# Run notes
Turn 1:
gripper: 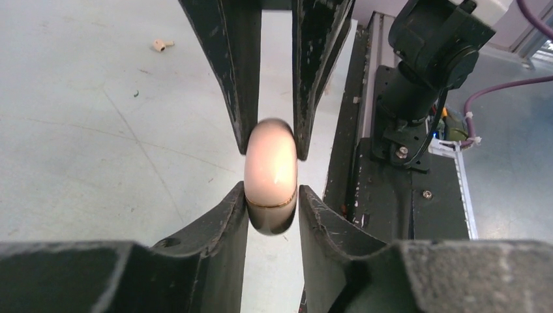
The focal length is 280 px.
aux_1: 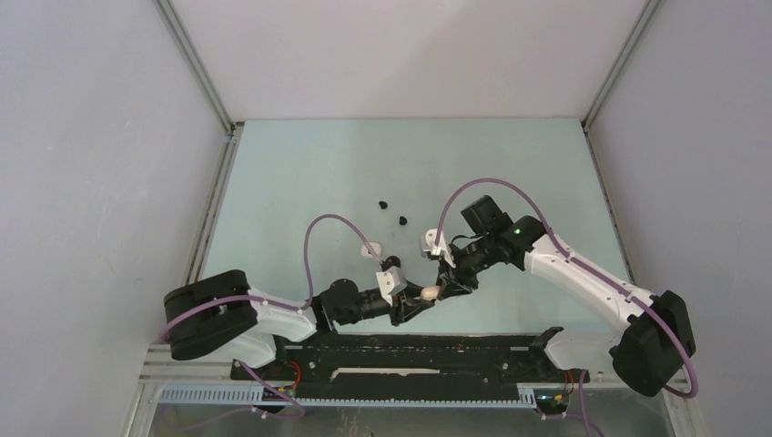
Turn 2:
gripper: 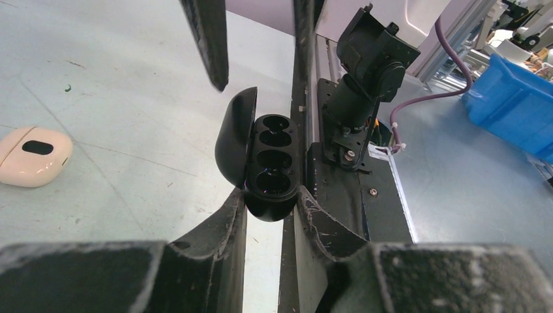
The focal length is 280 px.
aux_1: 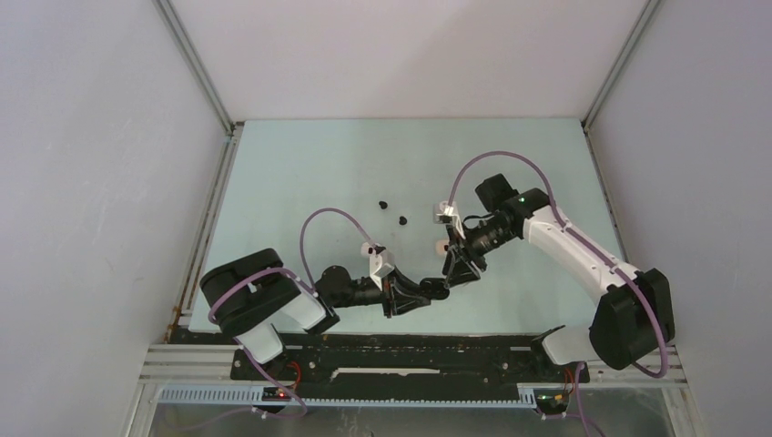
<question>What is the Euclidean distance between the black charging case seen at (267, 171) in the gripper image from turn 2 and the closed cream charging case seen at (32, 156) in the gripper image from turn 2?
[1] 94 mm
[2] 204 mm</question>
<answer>2</answer>
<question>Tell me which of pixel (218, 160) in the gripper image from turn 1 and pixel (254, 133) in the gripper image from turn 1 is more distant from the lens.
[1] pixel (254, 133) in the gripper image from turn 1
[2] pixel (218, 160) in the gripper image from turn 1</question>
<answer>2</answer>
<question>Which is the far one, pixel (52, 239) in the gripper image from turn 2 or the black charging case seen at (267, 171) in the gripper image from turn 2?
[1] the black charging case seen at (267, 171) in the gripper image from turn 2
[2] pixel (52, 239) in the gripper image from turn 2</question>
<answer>2</answer>
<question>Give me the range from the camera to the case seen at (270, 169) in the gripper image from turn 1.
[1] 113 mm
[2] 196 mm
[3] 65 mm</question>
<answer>1</answer>
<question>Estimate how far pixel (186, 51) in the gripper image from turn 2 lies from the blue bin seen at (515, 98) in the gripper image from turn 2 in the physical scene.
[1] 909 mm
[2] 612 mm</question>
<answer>2</answer>
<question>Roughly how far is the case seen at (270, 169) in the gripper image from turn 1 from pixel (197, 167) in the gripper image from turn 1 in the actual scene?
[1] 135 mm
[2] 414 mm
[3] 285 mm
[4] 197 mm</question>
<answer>4</answer>
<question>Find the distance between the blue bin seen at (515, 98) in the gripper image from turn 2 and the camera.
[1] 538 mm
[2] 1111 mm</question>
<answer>1</answer>
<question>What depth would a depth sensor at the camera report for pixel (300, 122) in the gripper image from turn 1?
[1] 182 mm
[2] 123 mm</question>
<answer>2</answer>
